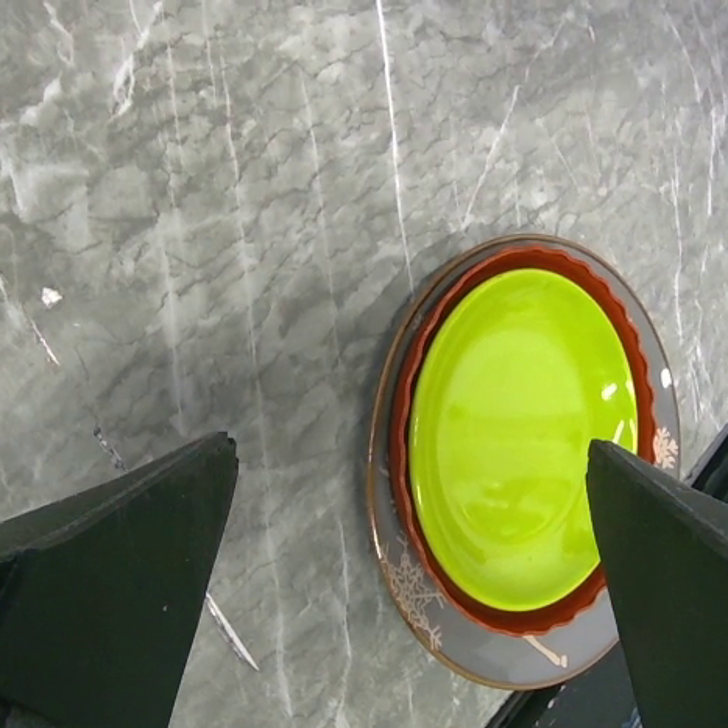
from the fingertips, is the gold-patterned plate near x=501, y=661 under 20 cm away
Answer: Yes.
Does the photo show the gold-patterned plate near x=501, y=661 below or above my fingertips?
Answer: Below.
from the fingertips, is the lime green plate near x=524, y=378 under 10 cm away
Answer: No.
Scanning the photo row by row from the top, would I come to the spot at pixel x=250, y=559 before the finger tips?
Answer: No.
